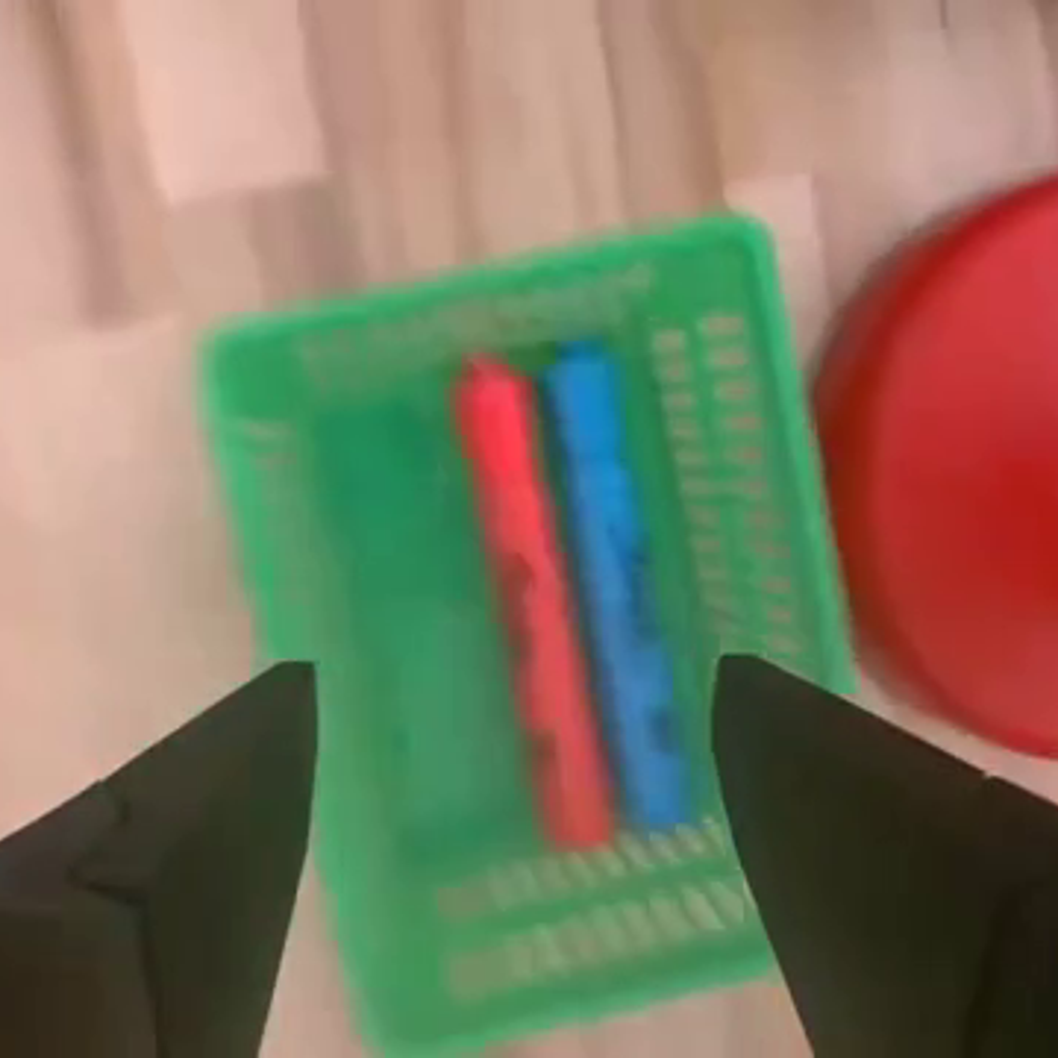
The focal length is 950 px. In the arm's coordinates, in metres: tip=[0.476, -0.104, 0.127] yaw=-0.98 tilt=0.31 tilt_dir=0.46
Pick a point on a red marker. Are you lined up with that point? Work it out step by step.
Red marker: pixel (509, 589)
Spot straight below the gripper: (451, 582)
Offset right in the picture ≈ 0.013 m
Offset up in the picture ≈ 0.000 m
Picture right, in the arm's axes = (cos(yaw), sin(yaw)) = (cos(-0.98), sin(-0.98)) = (0.557, -0.830)
Picture up, in the arm's axes = (-sin(yaw), cos(yaw)) = (0.830, 0.557)
Move = offset right * picture right + offset up * picture up = 0.013 * (0.557, -0.830) + 0.000 * (0.830, 0.557) = (0.007, -0.011) m
New position = tip + move = (0.476, -0.104) + (0.007, -0.011) = (0.483, -0.115) m
Length of the move = sqrt(0.007^2 + (-0.011)^2) = 0.013 m
Lined up (within 0.02 m)? 0.013 < 0.02, so yes
